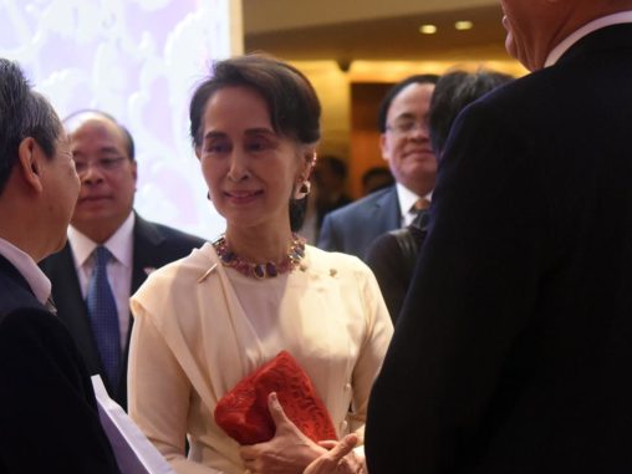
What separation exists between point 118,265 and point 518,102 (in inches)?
94.0

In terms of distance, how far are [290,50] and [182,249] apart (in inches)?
411

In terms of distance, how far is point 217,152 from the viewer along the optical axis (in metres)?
2.58

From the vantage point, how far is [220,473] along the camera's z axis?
2.38 m

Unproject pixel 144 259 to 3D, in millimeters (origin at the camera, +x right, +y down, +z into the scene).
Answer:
(-462, 61, 3789)

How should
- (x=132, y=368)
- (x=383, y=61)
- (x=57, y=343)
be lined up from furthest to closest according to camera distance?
(x=383, y=61)
(x=132, y=368)
(x=57, y=343)

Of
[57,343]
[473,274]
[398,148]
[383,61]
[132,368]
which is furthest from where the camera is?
[383,61]

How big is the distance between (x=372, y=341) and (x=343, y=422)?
0.16m

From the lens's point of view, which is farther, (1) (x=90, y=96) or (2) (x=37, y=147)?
(1) (x=90, y=96)

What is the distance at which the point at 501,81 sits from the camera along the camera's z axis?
3.44m

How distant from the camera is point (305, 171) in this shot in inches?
105

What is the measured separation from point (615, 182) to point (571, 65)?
0.16 m

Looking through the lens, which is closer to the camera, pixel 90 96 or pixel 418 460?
pixel 418 460

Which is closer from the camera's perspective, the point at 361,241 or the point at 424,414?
the point at 424,414

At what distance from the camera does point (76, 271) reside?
12.3 ft

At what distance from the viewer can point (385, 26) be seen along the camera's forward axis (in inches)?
489

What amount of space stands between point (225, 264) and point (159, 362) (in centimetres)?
23

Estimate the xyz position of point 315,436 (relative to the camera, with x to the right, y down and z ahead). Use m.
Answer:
(0.00, 0.34, 2.40)

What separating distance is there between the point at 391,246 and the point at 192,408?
664 millimetres

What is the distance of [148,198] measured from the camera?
588 cm

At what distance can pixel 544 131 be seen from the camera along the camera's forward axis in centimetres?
154

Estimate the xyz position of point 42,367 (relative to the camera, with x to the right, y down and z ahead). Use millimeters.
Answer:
(-347, 166, 1783)

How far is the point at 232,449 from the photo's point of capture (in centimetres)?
242
